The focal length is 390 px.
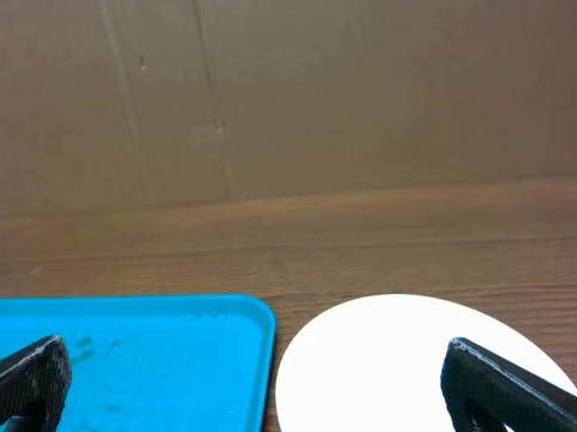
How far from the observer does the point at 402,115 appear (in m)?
0.564

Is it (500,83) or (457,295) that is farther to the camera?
(500,83)

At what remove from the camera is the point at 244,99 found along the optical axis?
572 mm

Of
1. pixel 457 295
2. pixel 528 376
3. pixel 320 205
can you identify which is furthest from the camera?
pixel 320 205

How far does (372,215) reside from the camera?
534 millimetres

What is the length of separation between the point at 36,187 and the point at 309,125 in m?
0.498

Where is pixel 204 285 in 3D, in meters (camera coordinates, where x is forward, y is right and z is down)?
(0.432, -0.094, 0.078)

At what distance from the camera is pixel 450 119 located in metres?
0.562

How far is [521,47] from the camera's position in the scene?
51.7 centimetres

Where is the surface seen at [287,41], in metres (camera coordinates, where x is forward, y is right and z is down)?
(0.534, -0.002, -0.240)

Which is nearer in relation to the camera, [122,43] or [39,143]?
[122,43]

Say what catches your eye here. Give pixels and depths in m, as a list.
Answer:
- tray [148, 348]: 0.349 m

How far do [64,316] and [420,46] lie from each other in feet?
1.794

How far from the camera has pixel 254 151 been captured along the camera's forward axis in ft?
1.982

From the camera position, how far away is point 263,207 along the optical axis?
0.601 meters

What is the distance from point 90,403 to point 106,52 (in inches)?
19.13

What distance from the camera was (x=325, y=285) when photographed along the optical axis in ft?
1.341

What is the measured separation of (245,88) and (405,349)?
414mm
